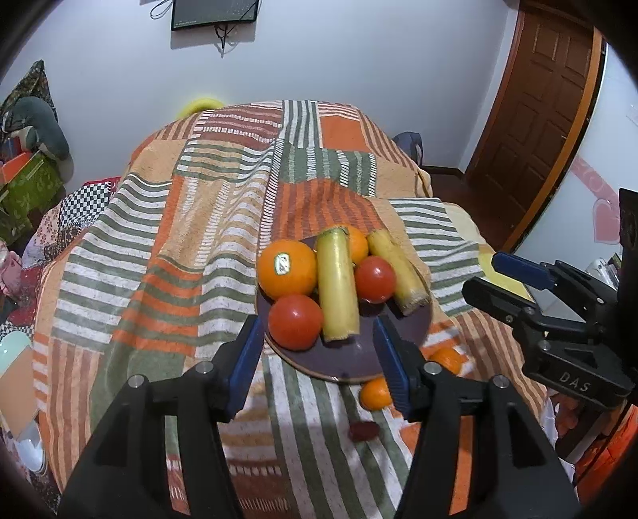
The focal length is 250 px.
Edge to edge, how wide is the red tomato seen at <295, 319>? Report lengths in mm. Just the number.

46

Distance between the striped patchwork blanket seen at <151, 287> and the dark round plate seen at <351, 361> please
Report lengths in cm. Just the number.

22.2

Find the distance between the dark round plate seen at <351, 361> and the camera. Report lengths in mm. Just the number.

214

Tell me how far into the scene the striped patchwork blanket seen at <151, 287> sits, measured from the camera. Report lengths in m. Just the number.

0.221

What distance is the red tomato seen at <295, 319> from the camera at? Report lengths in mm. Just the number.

197

